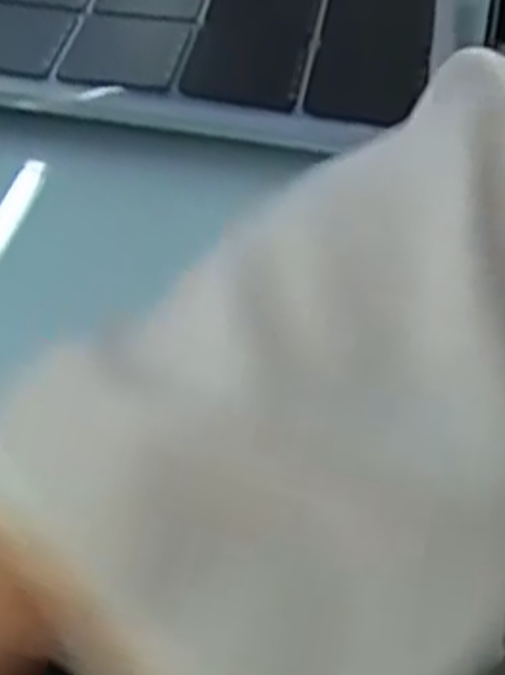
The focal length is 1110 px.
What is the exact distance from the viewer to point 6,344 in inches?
22.32

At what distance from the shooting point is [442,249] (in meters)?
0.319

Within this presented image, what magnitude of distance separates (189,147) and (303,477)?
236 millimetres

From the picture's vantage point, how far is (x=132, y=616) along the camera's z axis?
0.793ft

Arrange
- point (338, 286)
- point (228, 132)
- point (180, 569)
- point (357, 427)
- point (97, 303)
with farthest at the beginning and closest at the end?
point (97, 303) > point (228, 132) > point (338, 286) > point (357, 427) > point (180, 569)

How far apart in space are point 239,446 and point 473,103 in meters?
0.134

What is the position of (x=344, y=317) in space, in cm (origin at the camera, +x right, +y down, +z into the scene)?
(2.5, -0.5, 30.9)

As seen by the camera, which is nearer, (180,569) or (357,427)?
(180,569)

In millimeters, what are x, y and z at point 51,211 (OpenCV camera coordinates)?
(-94, -59, 511)

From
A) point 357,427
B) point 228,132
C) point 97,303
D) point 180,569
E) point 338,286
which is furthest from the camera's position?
point 97,303

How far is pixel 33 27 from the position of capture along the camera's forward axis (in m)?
0.522

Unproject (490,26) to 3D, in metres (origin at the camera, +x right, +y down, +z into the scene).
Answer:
(0.192, -0.253, 0.941)

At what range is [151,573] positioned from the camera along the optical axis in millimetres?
241

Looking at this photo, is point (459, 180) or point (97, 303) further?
point (97, 303)

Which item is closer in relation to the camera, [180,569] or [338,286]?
[180,569]

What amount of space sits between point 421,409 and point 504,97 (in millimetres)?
98

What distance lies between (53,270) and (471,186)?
26.9 cm

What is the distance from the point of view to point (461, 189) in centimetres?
32.0

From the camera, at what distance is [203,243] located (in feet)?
1.678

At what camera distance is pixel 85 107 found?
46.1 cm

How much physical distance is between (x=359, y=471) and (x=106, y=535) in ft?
0.220

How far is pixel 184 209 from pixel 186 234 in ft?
0.057

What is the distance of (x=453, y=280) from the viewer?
31.9 cm
